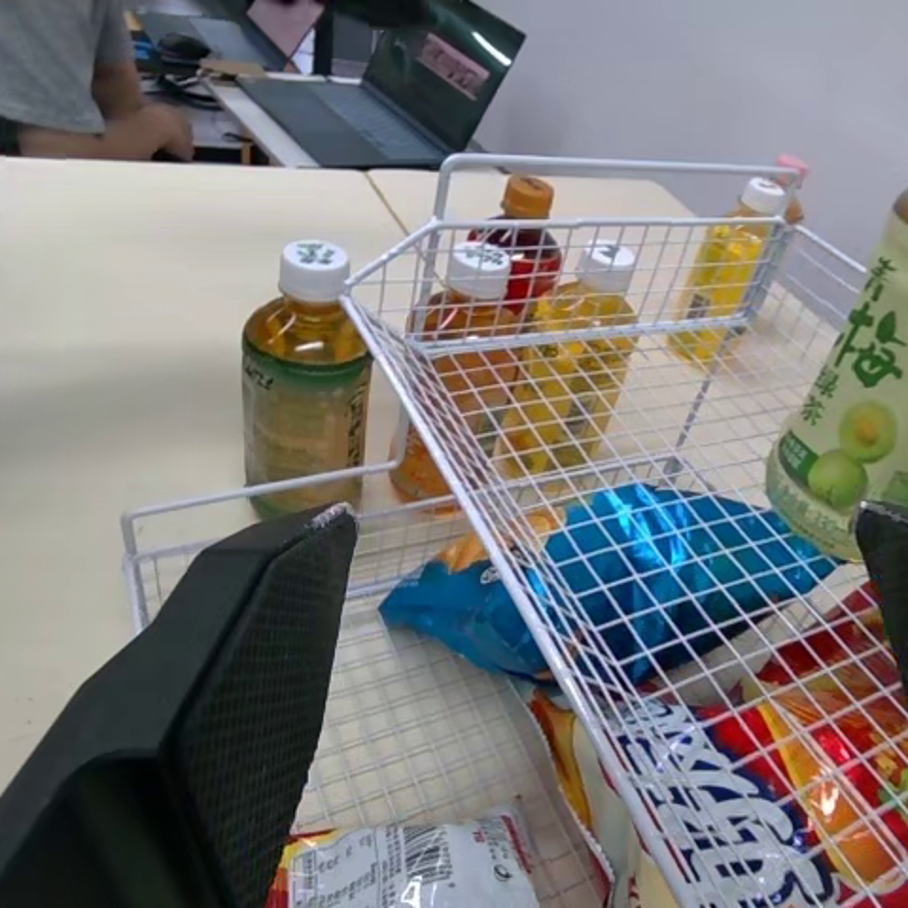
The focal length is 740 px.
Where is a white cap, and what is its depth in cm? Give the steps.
Position in the image: (316, 269)
Endpoints: (315, 241), (315, 301)
Span in the image = 301 - 241 = 60 px
Actual span: about 2.6 cm
Depth = focal length * actual span / span in the image = 740 * 2.6 / 60 = 32.1 cm
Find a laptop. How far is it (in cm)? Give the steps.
Position in the image: (419, 104)
Endpoints: (295, 140), (518, 50)
Span in the image = sqrt((518 - 295)^2 + (140 - 50)^2) = 240 px
Actual span: about 35.5 cm
Depth = focal length * actual span / span in the image = 740 * 35.5 / 240 = 109.5 cm
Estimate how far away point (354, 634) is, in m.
0.35
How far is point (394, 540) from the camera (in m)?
0.39
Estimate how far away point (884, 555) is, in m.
0.10
